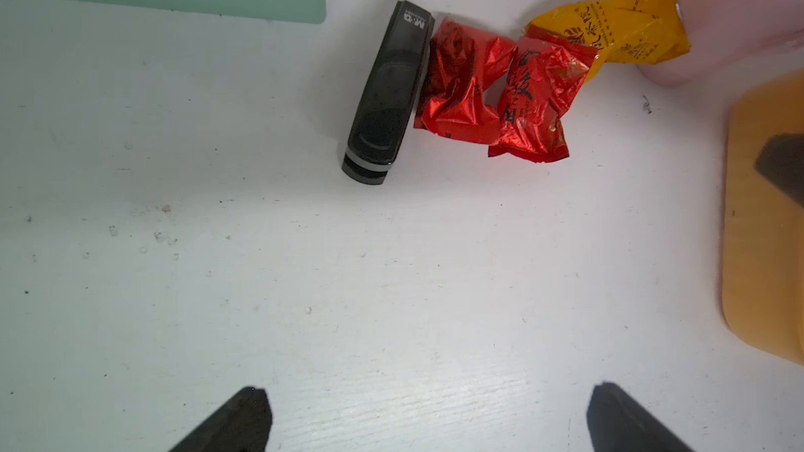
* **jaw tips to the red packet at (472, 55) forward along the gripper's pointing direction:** 16.1 cm
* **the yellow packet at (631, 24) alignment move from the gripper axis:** Right 13.7 cm, up 8.9 cm
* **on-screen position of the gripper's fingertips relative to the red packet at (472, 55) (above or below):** Below
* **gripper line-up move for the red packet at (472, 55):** Right 2.4 cm, up 7.2 cm
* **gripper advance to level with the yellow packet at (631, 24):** 20.1 cm
